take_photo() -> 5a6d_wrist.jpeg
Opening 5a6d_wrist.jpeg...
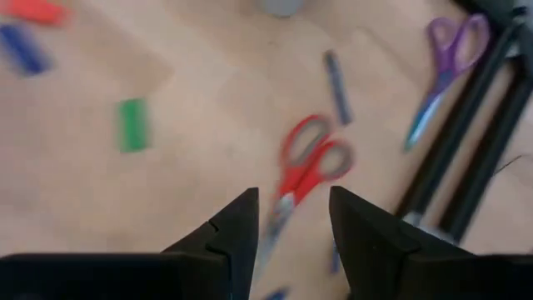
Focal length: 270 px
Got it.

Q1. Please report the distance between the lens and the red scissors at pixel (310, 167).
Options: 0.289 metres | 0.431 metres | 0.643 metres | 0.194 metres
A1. 0.289 metres

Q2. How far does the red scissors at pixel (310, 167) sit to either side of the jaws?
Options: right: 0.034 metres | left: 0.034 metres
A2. right: 0.034 metres

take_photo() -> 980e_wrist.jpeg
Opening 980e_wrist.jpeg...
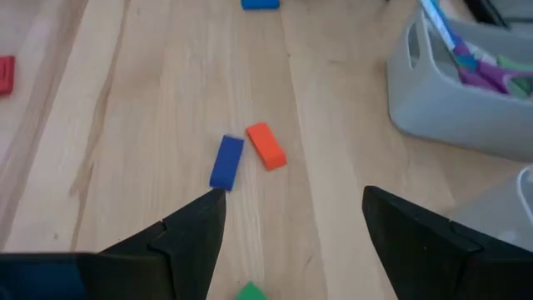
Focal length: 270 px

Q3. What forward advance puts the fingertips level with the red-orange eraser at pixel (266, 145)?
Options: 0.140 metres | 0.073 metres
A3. 0.140 metres

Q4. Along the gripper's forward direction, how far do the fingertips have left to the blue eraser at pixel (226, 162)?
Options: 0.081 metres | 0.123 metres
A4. 0.123 metres

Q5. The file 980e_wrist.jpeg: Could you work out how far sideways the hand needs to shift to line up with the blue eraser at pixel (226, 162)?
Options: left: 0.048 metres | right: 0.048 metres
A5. left: 0.048 metres

